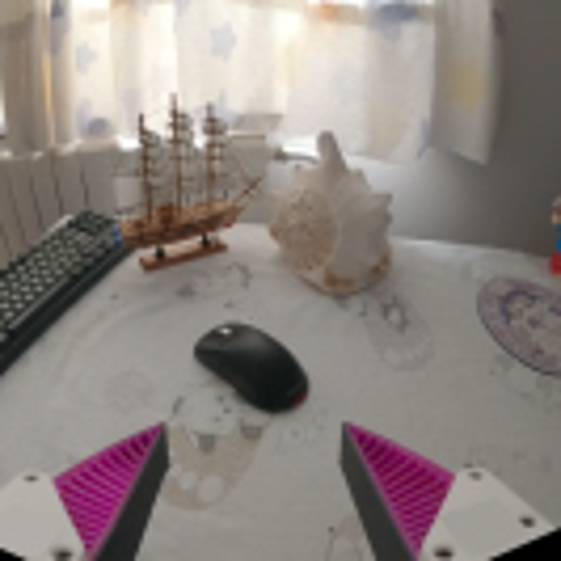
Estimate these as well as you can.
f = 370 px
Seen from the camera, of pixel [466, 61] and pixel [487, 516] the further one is pixel [466, 61].
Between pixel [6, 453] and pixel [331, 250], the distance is 44cm.
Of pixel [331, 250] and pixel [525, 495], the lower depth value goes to pixel [525, 495].
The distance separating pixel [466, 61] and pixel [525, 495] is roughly 77cm.
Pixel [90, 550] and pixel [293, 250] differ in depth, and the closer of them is pixel [90, 550].
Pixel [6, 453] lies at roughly 24cm from the camera.
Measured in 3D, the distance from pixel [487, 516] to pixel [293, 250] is 46cm.
